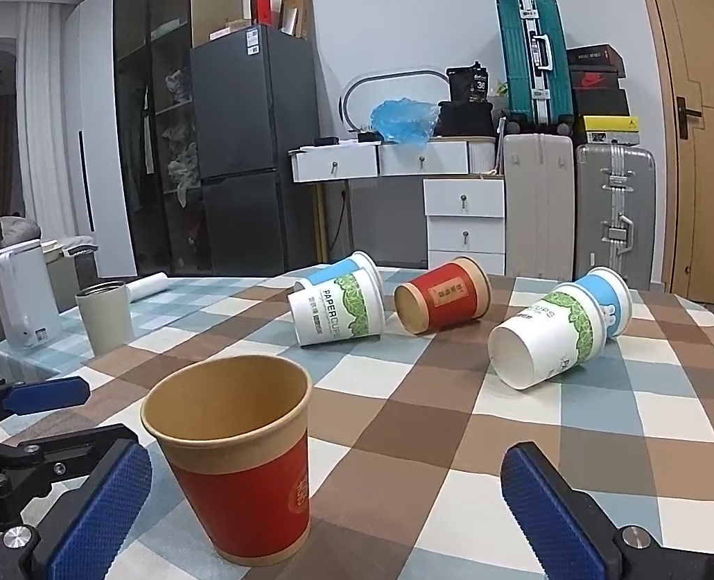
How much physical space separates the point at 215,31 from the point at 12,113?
274.8 cm

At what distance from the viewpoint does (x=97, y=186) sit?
8.701ft

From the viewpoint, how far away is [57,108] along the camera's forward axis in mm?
2556

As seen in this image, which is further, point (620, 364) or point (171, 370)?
point (171, 370)

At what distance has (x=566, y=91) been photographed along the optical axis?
4.812 feet

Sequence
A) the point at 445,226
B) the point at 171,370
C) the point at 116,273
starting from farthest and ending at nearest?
the point at 116,273 → the point at 445,226 → the point at 171,370

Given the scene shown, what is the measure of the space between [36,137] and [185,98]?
145.2 cm

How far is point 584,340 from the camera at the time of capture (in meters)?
0.302

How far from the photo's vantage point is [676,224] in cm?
172.6

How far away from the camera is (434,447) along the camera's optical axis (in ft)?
0.833

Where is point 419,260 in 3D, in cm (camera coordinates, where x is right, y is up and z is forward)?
(33.4, 15.8, 227.8)

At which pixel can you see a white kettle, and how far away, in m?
(26, 294), 0.691 m

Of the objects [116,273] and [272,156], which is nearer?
[272,156]

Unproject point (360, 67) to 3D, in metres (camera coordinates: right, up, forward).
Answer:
(0.036, 1.260, 2.173)

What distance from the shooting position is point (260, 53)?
6.038 feet

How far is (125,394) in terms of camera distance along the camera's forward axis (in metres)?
0.337

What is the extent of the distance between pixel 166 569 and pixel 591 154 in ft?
5.843

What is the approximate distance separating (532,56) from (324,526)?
183.5cm
